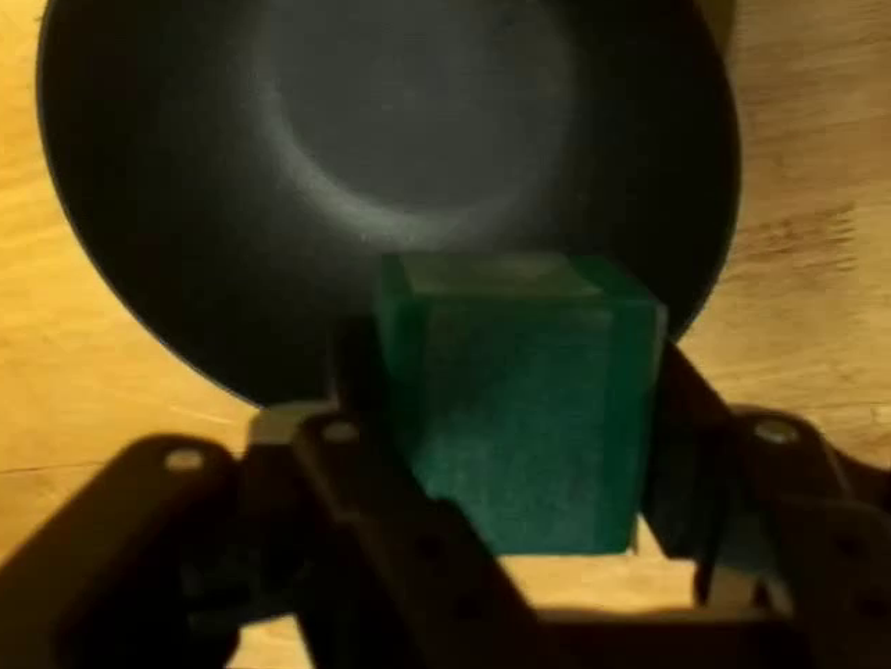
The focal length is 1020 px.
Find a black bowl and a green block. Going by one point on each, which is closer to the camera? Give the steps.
Black bowl: pixel (379, 60), depth ≈ 28.5 cm
Green block: pixel (521, 335), depth ≈ 14.0 cm
Comparison: 14.0 < 28.5
Answer: green block
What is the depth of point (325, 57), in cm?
28.9
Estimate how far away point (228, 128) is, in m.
0.30
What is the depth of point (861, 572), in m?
0.09
